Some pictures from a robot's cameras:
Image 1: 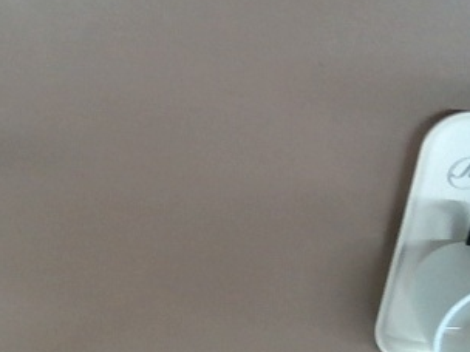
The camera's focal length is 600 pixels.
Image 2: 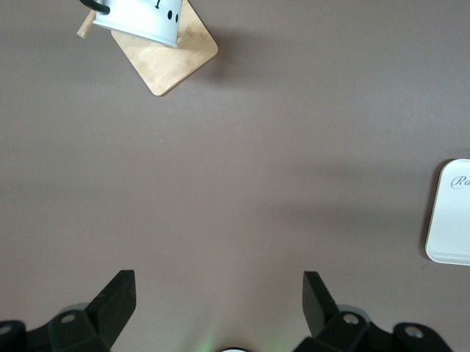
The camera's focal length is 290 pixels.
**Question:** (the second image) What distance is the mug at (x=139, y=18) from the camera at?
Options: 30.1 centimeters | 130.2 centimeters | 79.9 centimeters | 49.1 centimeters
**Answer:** 30.1 centimeters

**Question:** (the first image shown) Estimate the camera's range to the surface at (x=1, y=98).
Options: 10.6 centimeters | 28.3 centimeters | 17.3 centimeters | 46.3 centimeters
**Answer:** 46.3 centimeters

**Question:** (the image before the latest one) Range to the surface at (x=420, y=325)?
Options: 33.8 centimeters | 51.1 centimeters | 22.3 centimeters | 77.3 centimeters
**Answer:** 51.1 centimeters

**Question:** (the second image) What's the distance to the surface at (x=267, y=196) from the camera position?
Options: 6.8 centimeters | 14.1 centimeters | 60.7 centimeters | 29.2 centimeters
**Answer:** 60.7 centimeters

